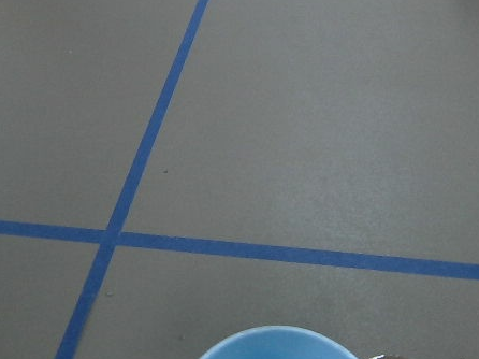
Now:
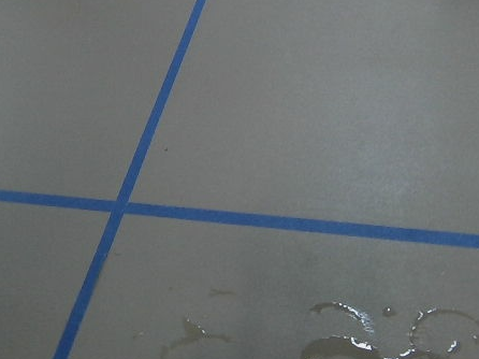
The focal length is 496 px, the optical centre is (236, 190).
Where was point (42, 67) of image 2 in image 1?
[13, 78]
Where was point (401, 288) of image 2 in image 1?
[474, 336]
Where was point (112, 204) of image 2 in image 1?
[101, 235]
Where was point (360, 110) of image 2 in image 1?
[391, 131]
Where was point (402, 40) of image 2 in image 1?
[425, 61]
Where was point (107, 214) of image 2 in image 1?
[95, 246]
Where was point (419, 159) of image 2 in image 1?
[467, 185]
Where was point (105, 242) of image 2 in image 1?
[93, 281]
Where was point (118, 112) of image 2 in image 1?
[107, 128]
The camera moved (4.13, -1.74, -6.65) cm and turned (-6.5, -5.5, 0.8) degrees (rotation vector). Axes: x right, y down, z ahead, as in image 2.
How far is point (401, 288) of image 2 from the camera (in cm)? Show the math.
Same point in image 1: (474, 336)
Lens distortion: small
With the camera's turn undone = (474, 336) rotated by (6.5, 5.5, -0.8) degrees = (530, 279)
Disparity in x = 530 − 401 = 129 px
Pixels from centre = 530 − 236 = 294 px
Depth = (focal length × move right − pixels from centre × move ahead) / disparity = (496 × 4.13 − 294 × (-6.65)) / 129 = (2048.48 − (-1955.1)) / 129 = 4003.58 / 129 = 31.0 cm
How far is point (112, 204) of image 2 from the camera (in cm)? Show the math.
Same point in image 1: (101, 235)
Lens distortion: small
With the camera's turn undone = (101, 235) rotated by (6.5, 5.5, -0.8) degrees = (152, 180)
Disparity in x = 152 − 112 = 40 px
Pixels from centre = 152 − 236 = -84 px
Depth = (focal length × move right − pixels from centre × move ahead) / disparity = (496 × 4.13 − (-84) × (-6.65)) / 40 = (2048.48 − 558.6) / 40 = 1489.88 / 40 = 37.2 cm
